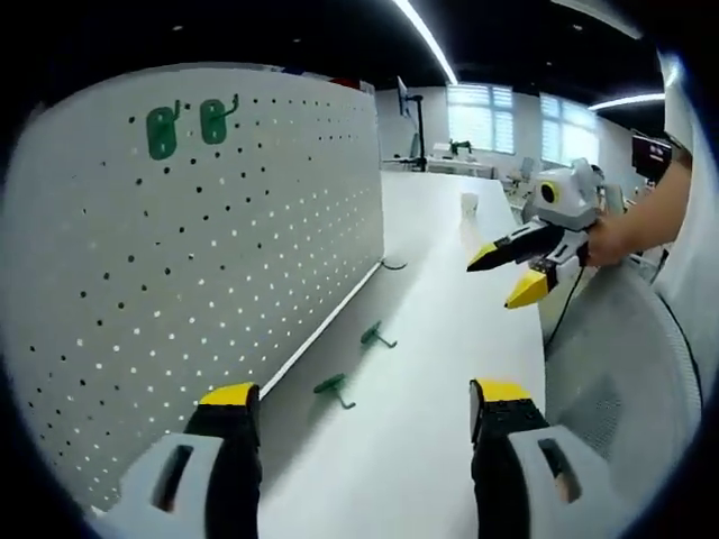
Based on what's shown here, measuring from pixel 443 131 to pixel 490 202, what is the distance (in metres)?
4.93

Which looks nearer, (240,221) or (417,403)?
(240,221)

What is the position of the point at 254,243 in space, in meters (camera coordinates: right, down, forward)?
(-0.112, -0.032, 0.228)

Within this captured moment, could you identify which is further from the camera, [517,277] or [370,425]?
[517,277]

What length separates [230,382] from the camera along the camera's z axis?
22.0 centimetres

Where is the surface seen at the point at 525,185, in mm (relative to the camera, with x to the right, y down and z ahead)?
(3548, -1927, 4044)

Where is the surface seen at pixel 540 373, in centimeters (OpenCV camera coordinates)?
(25.3, 14.1, 24.5)

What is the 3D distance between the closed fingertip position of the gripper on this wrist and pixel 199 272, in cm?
16.0

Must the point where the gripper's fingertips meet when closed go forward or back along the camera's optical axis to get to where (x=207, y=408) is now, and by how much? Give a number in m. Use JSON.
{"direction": "back", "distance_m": 0.058}

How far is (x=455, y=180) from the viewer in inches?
57.63

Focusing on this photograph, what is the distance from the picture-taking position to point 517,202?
367.5cm

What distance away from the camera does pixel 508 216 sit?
798 millimetres

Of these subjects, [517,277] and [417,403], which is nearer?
[417,403]

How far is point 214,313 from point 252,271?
2.43 inches

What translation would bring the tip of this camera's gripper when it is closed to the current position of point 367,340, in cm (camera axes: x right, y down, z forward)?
(1.0, 5.0, 22.4)

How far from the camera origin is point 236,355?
225 millimetres

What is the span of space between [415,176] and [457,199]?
69.0cm

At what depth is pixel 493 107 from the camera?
12.643ft

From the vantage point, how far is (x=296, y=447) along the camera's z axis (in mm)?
208

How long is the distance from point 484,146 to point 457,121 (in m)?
0.86

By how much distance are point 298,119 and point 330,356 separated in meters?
0.32

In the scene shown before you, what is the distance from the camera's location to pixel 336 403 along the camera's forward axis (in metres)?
0.26

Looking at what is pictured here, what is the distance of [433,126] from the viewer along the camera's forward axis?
15.321 ft

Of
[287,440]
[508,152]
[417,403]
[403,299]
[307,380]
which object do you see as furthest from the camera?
[508,152]

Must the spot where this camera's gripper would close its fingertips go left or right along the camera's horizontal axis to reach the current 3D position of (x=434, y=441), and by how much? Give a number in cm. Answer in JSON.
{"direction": "right", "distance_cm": 8.1}

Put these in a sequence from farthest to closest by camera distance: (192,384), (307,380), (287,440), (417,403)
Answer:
1. (307,380)
2. (417,403)
3. (287,440)
4. (192,384)

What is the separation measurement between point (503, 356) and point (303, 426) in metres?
0.29
